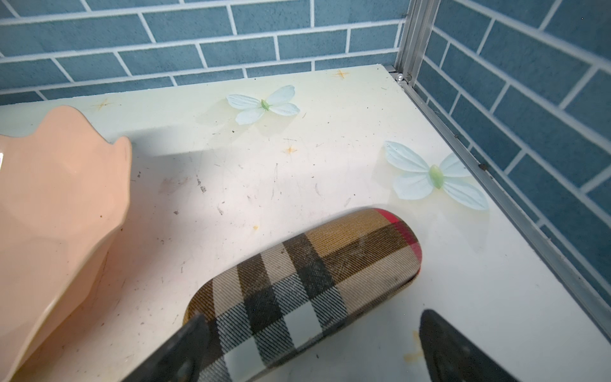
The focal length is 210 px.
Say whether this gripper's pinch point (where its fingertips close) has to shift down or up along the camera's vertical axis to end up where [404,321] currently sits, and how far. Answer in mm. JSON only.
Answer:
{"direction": "down", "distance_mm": 29}

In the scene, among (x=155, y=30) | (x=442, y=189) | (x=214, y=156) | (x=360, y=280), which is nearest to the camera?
(x=360, y=280)

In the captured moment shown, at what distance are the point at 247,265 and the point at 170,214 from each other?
118mm

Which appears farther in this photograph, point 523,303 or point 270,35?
point 270,35

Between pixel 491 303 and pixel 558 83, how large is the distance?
0.215 m

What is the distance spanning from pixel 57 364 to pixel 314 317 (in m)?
0.172

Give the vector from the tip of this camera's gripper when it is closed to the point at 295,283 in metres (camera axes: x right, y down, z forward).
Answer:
(-0.008, -0.003, 0.033)

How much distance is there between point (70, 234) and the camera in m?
0.199

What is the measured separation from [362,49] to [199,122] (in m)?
0.301

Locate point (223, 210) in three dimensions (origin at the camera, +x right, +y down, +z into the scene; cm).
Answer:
(-8.2, 1.3, 21.1)

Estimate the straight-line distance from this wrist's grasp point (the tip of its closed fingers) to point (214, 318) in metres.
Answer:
0.060

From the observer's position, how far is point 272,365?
4.41 inches

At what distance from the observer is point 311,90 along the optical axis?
0.347 meters

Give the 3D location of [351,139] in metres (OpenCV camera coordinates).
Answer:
(0.057, -0.068, 0.273)

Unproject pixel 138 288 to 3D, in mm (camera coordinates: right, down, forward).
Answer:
(-132, 67, 167)

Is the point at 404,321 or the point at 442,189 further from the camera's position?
the point at 442,189

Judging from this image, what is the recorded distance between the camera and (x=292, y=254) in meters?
0.143

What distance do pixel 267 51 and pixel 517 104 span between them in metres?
0.354

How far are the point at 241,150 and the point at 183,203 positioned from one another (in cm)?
8.8

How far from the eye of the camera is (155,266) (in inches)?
7.02

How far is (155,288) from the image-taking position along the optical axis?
0.167 metres

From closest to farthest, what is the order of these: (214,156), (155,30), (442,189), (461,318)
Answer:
(461,318) → (442,189) → (214,156) → (155,30)

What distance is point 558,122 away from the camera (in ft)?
0.697

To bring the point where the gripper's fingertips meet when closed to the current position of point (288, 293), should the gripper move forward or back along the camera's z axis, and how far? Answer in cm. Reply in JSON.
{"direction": "forward", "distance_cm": 2.9}

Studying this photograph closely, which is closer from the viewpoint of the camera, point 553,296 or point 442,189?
point 553,296

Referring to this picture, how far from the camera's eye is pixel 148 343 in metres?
0.145

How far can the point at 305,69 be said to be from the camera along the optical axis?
0.389 m
